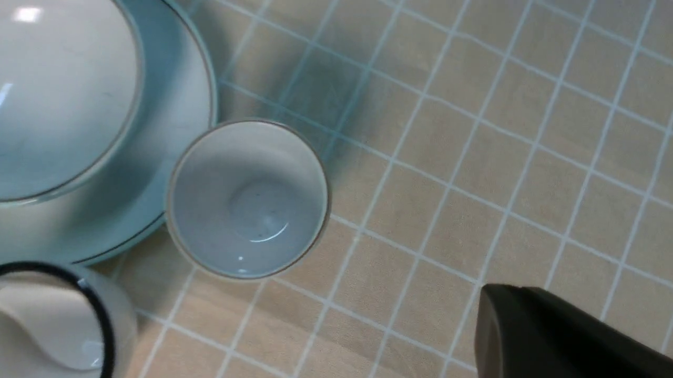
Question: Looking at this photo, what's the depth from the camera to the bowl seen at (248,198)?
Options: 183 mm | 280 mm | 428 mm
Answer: 280 mm

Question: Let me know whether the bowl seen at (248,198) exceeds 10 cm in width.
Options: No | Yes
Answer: No

